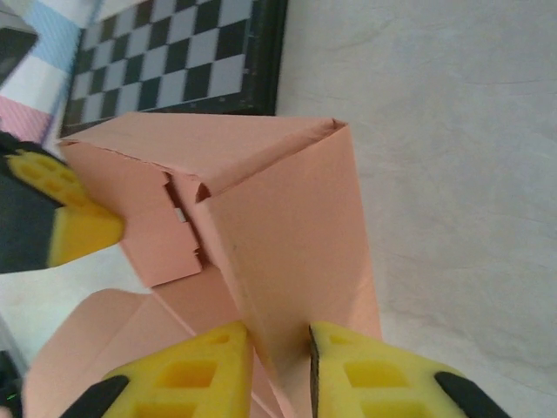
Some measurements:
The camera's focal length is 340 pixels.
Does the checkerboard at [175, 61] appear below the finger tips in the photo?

No

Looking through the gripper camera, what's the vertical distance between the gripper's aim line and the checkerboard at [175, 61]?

Up 5.3 centimetres

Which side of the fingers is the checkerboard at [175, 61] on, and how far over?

Left 11.7 centimetres

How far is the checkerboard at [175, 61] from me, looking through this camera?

Approximately 39.2 centimetres

